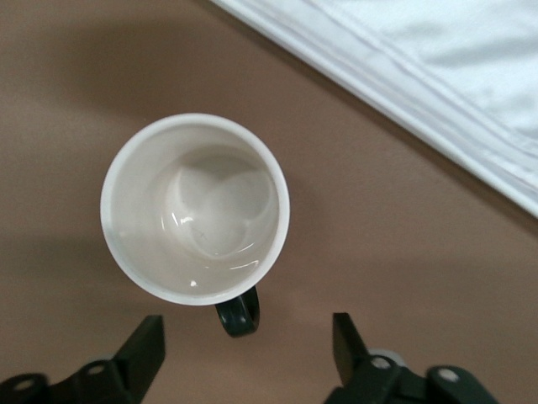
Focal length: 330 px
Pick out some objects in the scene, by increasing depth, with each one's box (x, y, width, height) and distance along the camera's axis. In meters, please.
- white mug: [101, 114, 189, 222]; 0.225 m
- white cloth: [214, 0, 324, 217]; 0.236 m

